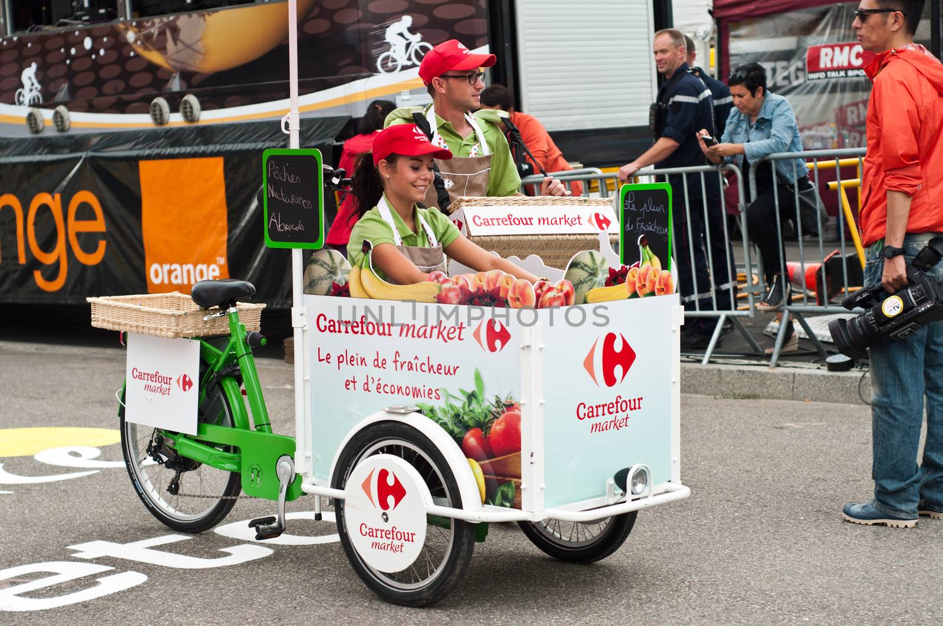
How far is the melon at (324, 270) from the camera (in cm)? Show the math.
Edge pixels: (327, 248), (327, 295)
Physical size ≈ 17.6 cm
Size in the image = 295 - 248 = 47 px
Focal length ≈ 1220 px
Distance = focal length × physical size / size in the image = 1220 × 17.6 / 47 = 456.9 cm
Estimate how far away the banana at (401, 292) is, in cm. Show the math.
Edge pixels: (351, 284), (438, 293)
Physical size ≈ 31.0 cm
Size in the image = √((438 - 351)² + (293 - 284)²) = 87 px
Distance = focal length × physical size / size in the image = 1220 × 31.0 / 87 = 434.7 cm
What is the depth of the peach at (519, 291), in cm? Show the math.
Edge pixels: (521, 278), (521, 308)
Physical size ≈ 9.8 cm
Size in the image = 308 - 278 = 30 px
Distance = focal length × physical size / size in the image = 1220 × 9.8 / 30 = 398.5 cm
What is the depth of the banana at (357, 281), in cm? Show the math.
Edge pixels: (353, 266), (362, 298)
Physical size ≈ 12.1 cm
Size in the image = √((362 - 353)² + (298 - 266)²) = 33 px
Distance = focal length × physical size / size in the image = 1220 × 12.1 / 33 = 447.3 cm
